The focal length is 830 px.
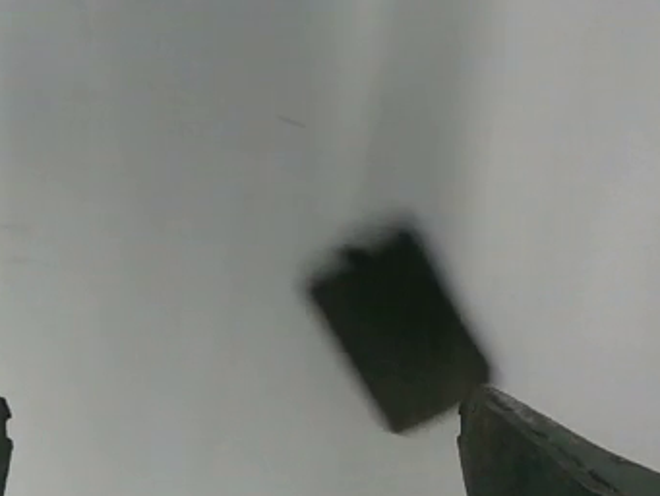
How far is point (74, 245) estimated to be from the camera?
26.5 cm

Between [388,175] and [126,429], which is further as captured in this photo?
[126,429]

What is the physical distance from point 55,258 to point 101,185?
3.0 centimetres

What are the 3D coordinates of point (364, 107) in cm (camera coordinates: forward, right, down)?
(25.0, 0.9, -4.1)

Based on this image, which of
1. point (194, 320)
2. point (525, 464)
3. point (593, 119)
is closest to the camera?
point (525, 464)

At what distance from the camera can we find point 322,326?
0.856 feet

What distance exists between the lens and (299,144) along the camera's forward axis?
25.3 cm

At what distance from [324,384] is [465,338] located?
46 millimetres

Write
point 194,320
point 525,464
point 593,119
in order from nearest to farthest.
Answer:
1. point 525,464
2. point 593,119
3. point 194,320

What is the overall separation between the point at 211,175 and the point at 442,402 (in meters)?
0.099

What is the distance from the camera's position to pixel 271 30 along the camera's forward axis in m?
0.249

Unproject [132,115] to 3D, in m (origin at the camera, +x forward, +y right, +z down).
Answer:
(0.256, -0.062, -0.041)

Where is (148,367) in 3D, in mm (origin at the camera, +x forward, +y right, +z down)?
(270, -61, 39)

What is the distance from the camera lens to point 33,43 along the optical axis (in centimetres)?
25.6

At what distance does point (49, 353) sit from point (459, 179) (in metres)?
0.145

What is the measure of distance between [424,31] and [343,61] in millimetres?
24

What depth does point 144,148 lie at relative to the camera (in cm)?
25.8

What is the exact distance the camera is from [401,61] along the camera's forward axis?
24.7 cm

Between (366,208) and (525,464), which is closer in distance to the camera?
(525,464)

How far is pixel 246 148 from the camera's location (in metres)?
0.255

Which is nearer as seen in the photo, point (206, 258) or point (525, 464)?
point (525, 464)

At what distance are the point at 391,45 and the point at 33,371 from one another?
0.157 metres

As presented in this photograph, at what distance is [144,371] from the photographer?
0.270 metres
